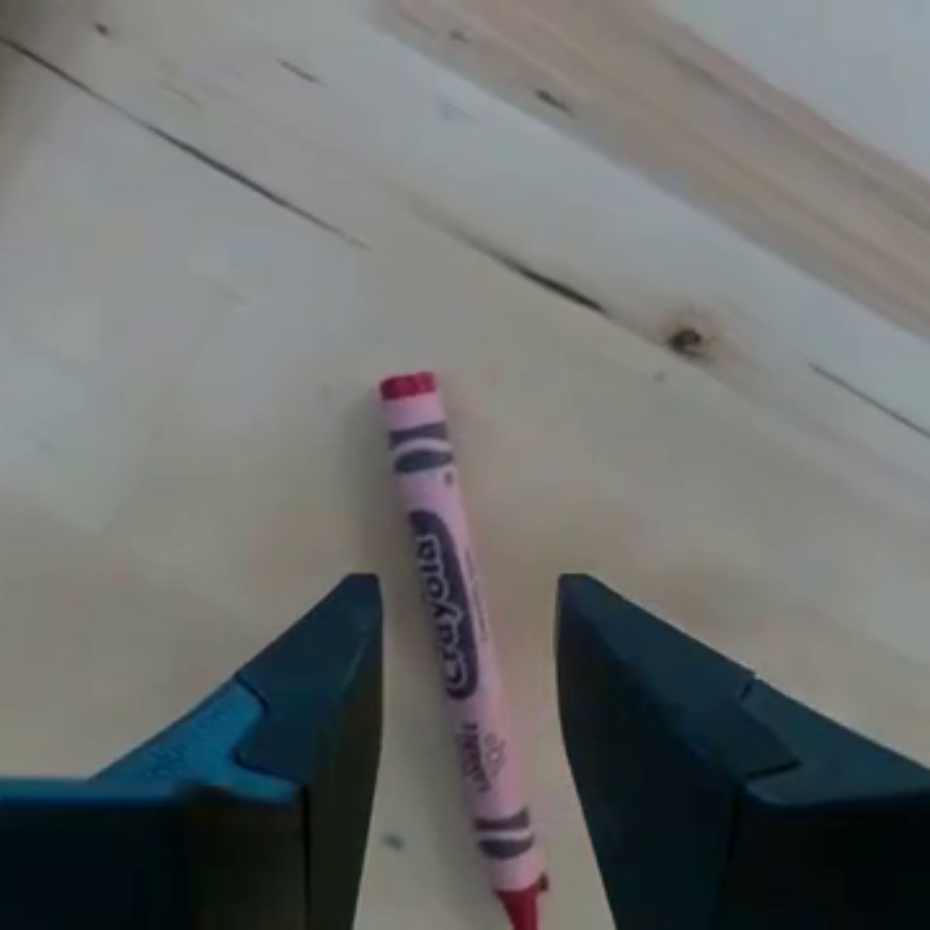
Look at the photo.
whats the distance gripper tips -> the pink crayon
3.0 centimeters in a straight line.

